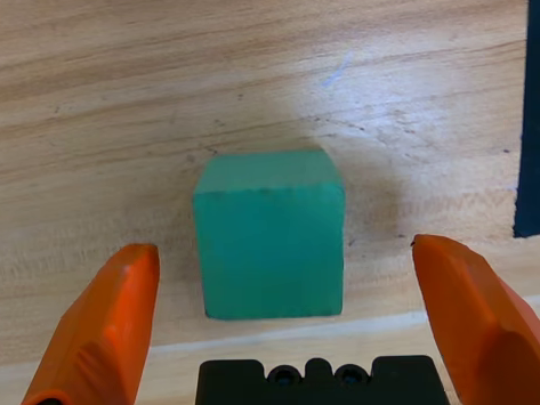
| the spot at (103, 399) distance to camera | 0.097 metres |
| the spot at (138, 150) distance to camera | 0.154 metres |
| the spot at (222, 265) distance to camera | 0.124 metres |
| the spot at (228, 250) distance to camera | 0.122 metres |
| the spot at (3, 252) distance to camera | 0.166 metres |
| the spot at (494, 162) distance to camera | 0.157 metres |
